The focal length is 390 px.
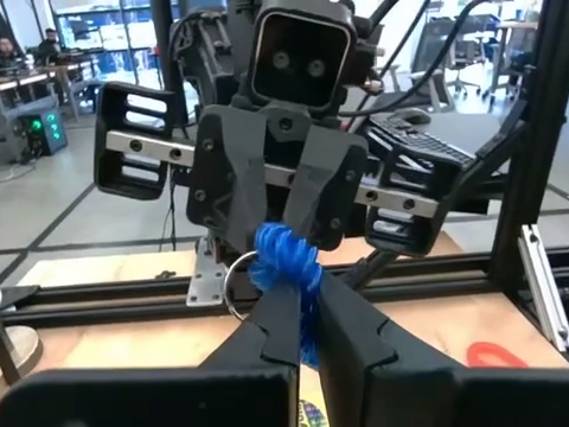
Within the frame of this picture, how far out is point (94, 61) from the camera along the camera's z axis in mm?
4969

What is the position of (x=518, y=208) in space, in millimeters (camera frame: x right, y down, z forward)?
(297, -7, 499)

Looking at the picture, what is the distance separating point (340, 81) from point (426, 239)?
3.82 inches

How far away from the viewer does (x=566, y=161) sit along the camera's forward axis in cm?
332.6

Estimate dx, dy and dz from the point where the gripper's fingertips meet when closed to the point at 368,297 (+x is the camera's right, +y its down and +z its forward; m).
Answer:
(0.113, 0.098, 0.438)

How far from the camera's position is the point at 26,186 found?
11.523 ft

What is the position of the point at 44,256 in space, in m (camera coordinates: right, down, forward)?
(-1.521, 0.274, 2.339)

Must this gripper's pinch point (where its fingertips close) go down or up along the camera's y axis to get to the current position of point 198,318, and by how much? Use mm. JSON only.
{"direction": "down", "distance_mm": 128}

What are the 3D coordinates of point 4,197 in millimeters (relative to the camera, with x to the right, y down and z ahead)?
(-2511, -143, 3288)

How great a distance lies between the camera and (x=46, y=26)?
4.61 metres

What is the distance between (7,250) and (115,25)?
11.851 feet

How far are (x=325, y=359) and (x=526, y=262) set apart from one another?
1.693 feet

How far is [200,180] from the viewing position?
0.18m

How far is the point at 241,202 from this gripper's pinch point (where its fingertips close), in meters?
0.05

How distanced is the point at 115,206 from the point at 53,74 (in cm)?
282.5

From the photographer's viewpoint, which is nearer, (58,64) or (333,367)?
(333,367)

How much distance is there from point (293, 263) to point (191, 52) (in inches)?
17.30

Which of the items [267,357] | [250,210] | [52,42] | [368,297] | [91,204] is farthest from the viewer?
[52,42]

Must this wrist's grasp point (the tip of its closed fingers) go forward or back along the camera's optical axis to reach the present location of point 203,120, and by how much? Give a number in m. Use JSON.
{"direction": "forward", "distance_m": 0.060}

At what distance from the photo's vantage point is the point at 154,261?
67.1 centimetres

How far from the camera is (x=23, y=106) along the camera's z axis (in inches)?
159.58

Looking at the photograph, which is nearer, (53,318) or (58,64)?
(53,318)

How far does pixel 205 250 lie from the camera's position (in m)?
0.66

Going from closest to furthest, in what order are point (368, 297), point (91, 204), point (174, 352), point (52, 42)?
point (174, 352) → point (368, 297) → point (91, 204) → point (52, 42)

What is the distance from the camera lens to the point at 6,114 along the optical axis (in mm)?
3767

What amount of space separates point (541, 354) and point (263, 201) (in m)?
0.46

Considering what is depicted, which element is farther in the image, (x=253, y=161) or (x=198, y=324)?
(x=198, y=324)
